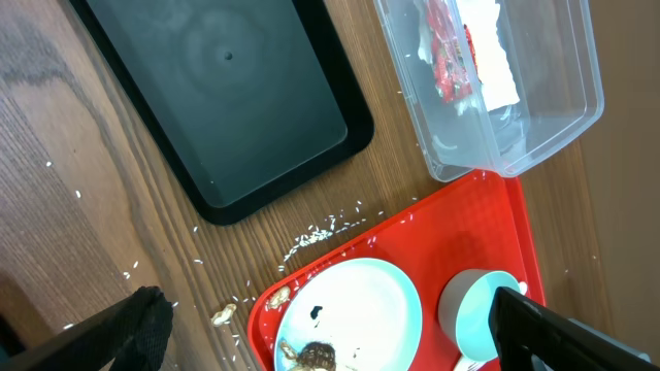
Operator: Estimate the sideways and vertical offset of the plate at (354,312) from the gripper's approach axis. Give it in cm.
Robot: Aligning the claw with the plate at (354,312) in the end effector's frame takes 2.8 centimeters to the right and 22.8 centimeters down.
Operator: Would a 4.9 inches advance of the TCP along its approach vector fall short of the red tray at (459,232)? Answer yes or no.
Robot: Yes
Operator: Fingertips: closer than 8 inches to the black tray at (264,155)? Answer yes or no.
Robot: No
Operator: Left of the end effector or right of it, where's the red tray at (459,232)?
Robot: My answer: right.
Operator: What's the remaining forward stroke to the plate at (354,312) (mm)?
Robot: 211 millimeters ahead.
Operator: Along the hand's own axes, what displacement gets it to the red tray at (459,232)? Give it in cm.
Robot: The gripper should go 17.3 centimeters to the right, 18.1 centimeters down and 30.5 centimeters forward.
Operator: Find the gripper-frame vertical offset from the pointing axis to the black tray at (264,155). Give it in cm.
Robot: It's 4.8 centimeters down.
